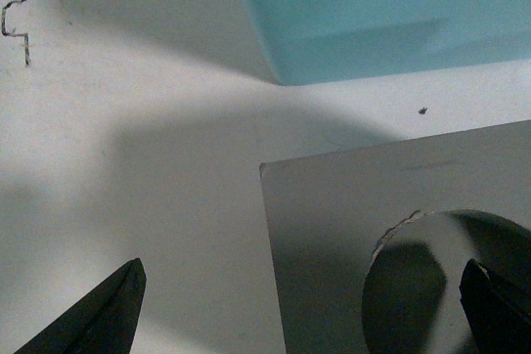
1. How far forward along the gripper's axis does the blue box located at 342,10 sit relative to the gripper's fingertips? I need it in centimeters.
4.6 cm.
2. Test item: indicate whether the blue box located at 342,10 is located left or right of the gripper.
Right.
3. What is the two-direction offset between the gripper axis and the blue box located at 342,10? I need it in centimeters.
Right 1.6 cm; up 5.6 cm.
